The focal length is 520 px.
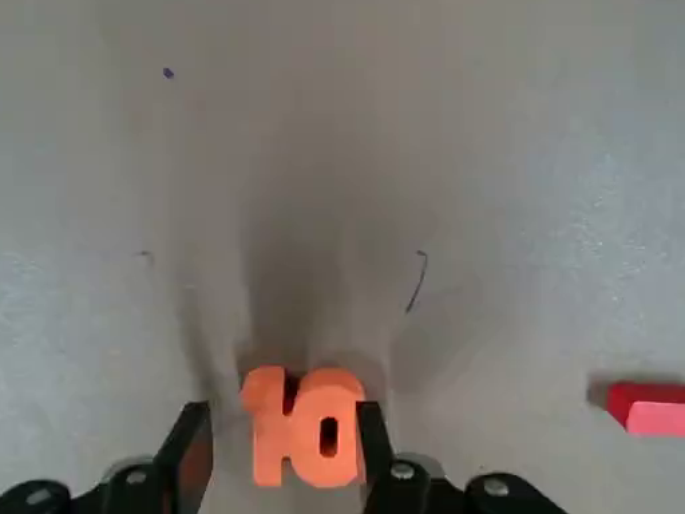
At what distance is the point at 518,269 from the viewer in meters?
0.167

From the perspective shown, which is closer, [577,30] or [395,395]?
[577,30]

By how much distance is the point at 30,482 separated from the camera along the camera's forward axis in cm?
10.1

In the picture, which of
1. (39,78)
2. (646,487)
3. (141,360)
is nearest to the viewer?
(39,78)

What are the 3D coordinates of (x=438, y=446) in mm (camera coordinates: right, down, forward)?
(33, 65, 181)

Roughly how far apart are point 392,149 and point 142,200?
77mm

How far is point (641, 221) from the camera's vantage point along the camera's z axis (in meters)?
0.165

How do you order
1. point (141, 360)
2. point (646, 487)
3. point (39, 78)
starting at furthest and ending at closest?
point (646, 487) → point (141, 360) → point (39, 78)

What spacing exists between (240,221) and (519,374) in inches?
4.12

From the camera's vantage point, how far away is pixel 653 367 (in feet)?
0.583

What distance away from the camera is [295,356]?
0.170 m

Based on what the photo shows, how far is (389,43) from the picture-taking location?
147 mm

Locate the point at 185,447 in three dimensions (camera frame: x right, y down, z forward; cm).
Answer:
(-3.7, 4.5, 12.1)

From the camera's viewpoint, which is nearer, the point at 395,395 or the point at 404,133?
the point at 404,133

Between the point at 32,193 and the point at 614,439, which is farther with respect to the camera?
the point at 614,439

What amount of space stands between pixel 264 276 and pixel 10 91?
9.2 cm

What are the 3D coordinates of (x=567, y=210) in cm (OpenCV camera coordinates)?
(6.9, -1.4, 16.3)

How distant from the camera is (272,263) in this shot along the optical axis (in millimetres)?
162

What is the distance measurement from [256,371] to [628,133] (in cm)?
13.5

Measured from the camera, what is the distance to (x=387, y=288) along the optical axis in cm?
16.6

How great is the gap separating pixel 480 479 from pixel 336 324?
0.072 metres

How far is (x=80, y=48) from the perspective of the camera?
0.467ft
